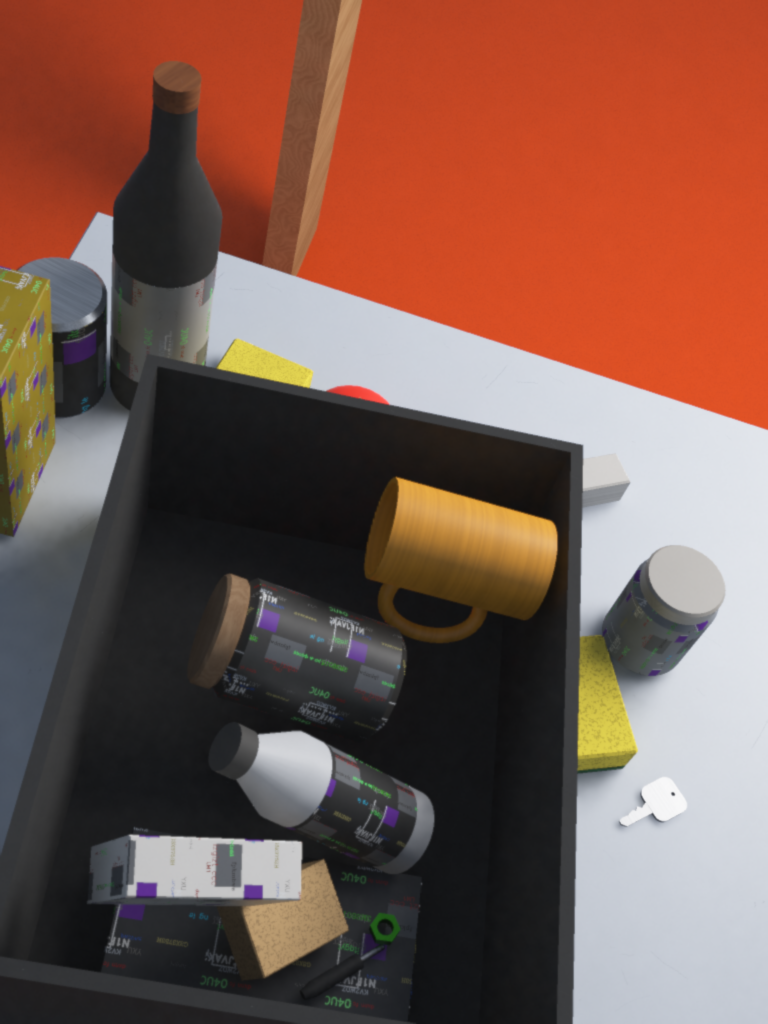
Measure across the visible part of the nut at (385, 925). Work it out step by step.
Actual span ≈ 2.0 cm
Endpoints: (374, 942), (393, 916)
Span in pixels = √((393 - 374)² + (942 - 916)²) = 32 px
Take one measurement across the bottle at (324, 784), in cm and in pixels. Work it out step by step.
Actual span ≈ 5.2 cm
Endpoints: (300, 833), (340, 752)
Span in pixels = √((340 - 300)² + (833 - 752)²) = 90 px
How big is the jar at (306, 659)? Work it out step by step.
Actual span ≈ 13.5 cm
Endpoints: (199, 624), (399, 691)
Span in pixels = √((399 - 199)² + (691 - 624)²) = 211 px
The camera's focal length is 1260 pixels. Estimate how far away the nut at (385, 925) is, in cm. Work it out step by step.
Depth = focal length · actual span / span in pixels = 1260 · 2.0 / 32 = 78.8 cm
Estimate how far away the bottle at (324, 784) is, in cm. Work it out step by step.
Depth = focal length · actual span / span in pixels = 1260 · 5.2 / 90 = 72.8 cm
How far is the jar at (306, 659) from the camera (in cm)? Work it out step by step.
Depth = focal length · actual span / span in pixels = 1260 · 13.5 / 211 = 80.6 cm
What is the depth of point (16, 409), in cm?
84.2
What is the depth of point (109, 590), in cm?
81.2
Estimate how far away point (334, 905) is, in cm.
75.0
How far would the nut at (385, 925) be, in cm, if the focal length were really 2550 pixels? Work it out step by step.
Depth = focal length · actual span / span in pixels = 2550 · 2.0 / 32 = 159.4 cm
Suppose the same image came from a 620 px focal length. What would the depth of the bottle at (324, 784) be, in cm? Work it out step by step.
Depth = focal length · actual span / span in pixels = 620 · 5.2 / 90 = 35.8 cm
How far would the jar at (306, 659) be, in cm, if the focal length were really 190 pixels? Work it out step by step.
Depth = focal length · actual span / span in pixels = 190 · 13.5 / 211 = 12.2 cm
